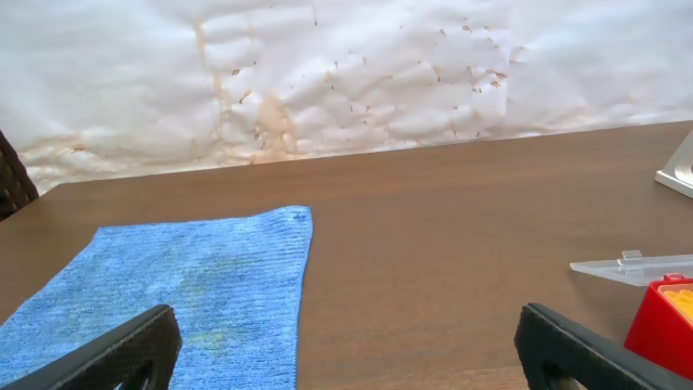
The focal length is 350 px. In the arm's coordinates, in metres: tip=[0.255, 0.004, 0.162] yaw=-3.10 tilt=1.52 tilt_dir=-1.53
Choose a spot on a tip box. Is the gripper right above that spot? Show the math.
Tip box: pixel (666, 319)
Where the gripper would land: below the picture
Gap right in the picture ≈ 0.185 m
Gap up in the picture ≈ 0.093 m
Picture right, in the arm's axes = (cos(yaw), sin(yaw)) = (cos(-3.10), sin(-3.10)) = (-0.999, -0.042)
Picture up, in the arm's axes = (-sin(yaw), cos(yaw)) = (0.042, -0.999)
Move = gap right * picture right + gap up * picture up = 0.185 * (-0.999, -0.042) + 0.093 * (0.042, -0.999) = (-0.181, -0.101) m
New position = tip + move = (0.255, 0.004) + (-0.181, -0.101) = (0.074, -0.097) m
Distance to move = sqrt((-0.181)^2 + (-0.101)^2) = 0.207 m
Lined up (within 0.02 m)? 0.207 >= 0.02, so no
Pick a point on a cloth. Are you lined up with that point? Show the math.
Cloth: pixel (185, 293)
Where the gripper would land: below the picture
Gap right in the picture ≈ -0.182 m
Gap up in the picture ≈ 0.182 m
Picture right, in the arm's axes = (cos(yaw), sin(yaw)) = (cos(-3.10), sin(-3.10)) = (-0.999, -0.042)
Picture up, in the arm's axes = (-sin(yaw), cos(yaw)) = (0.042, -0.999)
Move = gap right * picture right + gap up * picture up = -0.182 * (-0.999, -0.042) + 0.182 * (0.042, -0.999) = (0.189, -0.174) m
New position = tip + move = (0.255, 0.004) + (0.189, -0.174) = (0.444, -0.170) m
Distance to move = sqrt(0.189^2 + (-0.174)^2) = 0.257 m
Lined up (within 0.02 m)? 0.257 >= 0.02, so no
